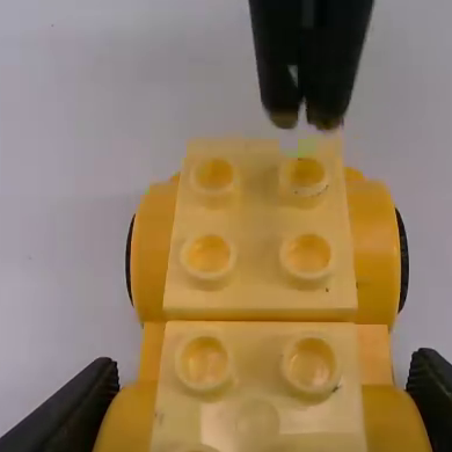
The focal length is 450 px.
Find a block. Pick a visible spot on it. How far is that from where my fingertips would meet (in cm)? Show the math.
Where the fingertips would meet: at (254, 381), depth: about 9.5 cm
Block: at (259, 405), depth: about 6.6 cm
Forward = object depth - fingertip depth = 6.6 - 9.5 = -2.9 cm
Right of the fingertips: about 0.1 cm
Down from the fingertips: about -0.7 cm
Straight-line distance = sqrt(forward^2 + right^2 + down^2) = sqrt((-2.9)^2 + 0.1^2 + (-0.7)^2) = 3.0 cm
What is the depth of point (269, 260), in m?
0.07
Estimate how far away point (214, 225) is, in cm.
7.9
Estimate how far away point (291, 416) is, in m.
0.07
